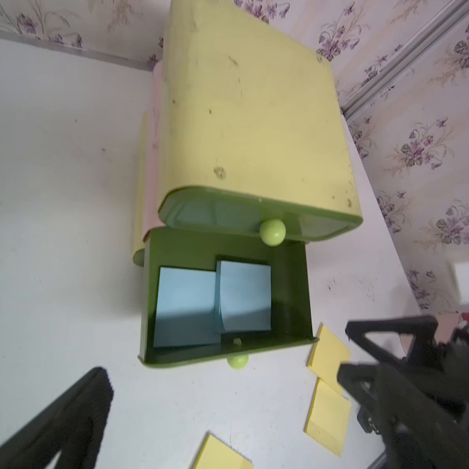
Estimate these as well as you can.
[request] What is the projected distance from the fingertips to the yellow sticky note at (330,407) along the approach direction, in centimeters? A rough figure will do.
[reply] roughly 20 centimeters
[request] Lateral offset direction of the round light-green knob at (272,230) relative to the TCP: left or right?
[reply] right
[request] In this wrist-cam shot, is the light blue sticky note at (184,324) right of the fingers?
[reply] nope
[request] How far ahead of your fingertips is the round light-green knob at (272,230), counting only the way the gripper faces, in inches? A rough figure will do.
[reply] roughly 6 inches
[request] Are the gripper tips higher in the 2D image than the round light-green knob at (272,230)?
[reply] nope
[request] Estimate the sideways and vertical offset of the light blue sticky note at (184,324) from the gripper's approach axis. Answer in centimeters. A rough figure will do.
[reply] left 7 centimeters and down 13 centimeters
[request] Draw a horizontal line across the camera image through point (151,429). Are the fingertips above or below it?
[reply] above
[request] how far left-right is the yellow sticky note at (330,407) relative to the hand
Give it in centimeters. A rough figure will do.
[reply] right 13 centimeters
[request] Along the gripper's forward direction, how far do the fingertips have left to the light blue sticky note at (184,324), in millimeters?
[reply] roughly 149 millimeters
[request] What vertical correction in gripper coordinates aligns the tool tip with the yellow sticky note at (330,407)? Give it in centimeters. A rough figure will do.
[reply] down 35 centimeters
